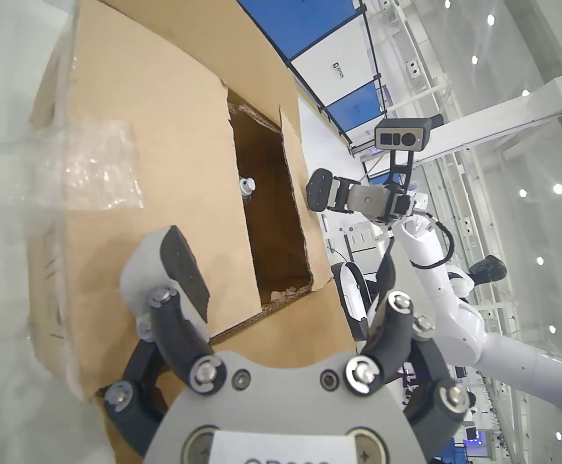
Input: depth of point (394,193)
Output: 28.1 cm
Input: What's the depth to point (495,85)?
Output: 546.8 cm
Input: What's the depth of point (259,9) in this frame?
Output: 193.7 cm
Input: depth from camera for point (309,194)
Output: 28.2 cm
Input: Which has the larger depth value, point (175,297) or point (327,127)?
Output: point (327,127)
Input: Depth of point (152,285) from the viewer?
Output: 7.9 cm
